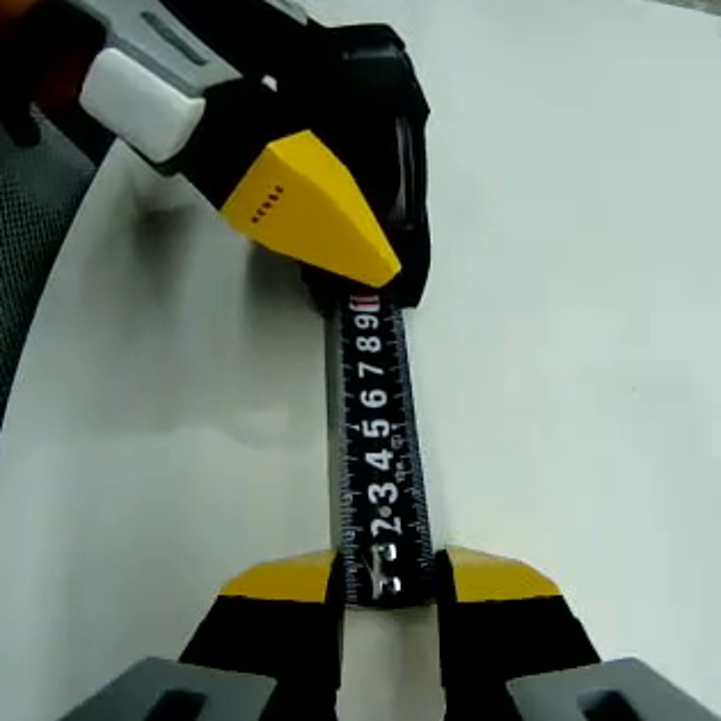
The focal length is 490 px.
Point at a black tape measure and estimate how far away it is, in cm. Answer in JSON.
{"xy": [385, 539], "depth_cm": 11.3}
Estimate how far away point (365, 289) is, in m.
0.160
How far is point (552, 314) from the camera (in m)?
0.169
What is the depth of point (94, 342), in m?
0.176
